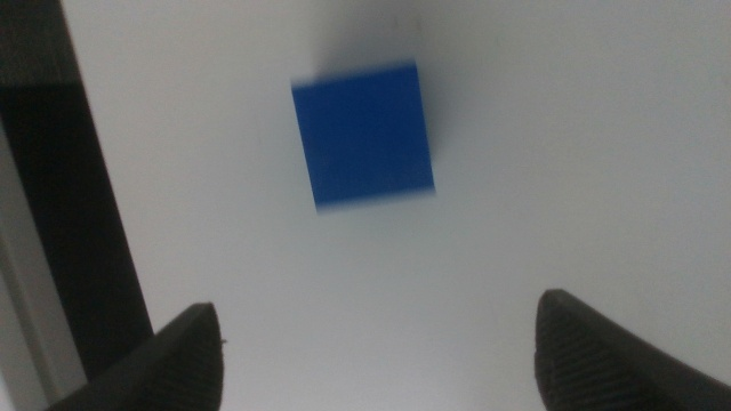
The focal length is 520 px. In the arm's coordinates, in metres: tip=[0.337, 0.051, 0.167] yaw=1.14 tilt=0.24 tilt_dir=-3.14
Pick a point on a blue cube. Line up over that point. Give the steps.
Blue cube: at (359, 110)
Spot straight below the gripper: (405, 216)
Error right in the picture ~ -0.015 m
Error up in the picture ~ 0.051 m
Picture right, in the arm's axes = (cos(yaw), sin(yaw)) = (cos(1.14), sin(1.14)) = (0.418, 0.909)
Picture up, in the arm's axes = (-sin(yaw), cos(yaw)) = (-0.909, 0.418)
Move = error right * picture right + error up * picture up = -0.015 * (0.418, 0.909) + 0.051 * (-0.909, 0.418) = (-0.053, 0.008) m
New position = tip + move = (0.337, 0.051) + (-0.053, 0.008) = (0.284, 0.059) m
Distance to move = sqrt((-0.053)**2 + 0.008**2) = 0.054 m
Lined up before moving (within 0.02 m)? 0.054 >= 0.02, so no
